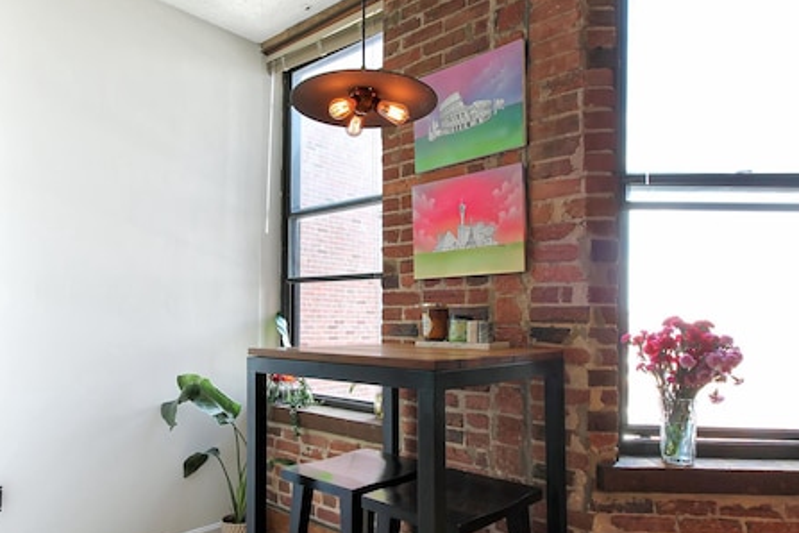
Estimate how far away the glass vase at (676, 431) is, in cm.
187.1
